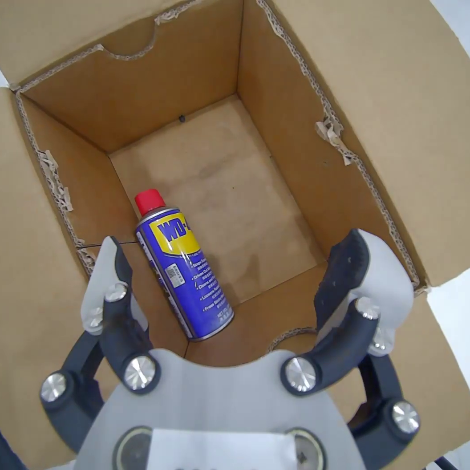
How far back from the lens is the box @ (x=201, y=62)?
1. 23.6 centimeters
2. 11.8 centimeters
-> 1
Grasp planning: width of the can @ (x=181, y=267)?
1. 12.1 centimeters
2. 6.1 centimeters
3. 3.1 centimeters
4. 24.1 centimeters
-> 2
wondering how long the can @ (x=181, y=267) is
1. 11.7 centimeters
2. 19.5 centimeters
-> 2
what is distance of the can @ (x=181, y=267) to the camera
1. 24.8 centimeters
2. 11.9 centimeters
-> 1
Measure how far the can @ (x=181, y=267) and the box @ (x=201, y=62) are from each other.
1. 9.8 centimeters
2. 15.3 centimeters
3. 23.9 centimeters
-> 3
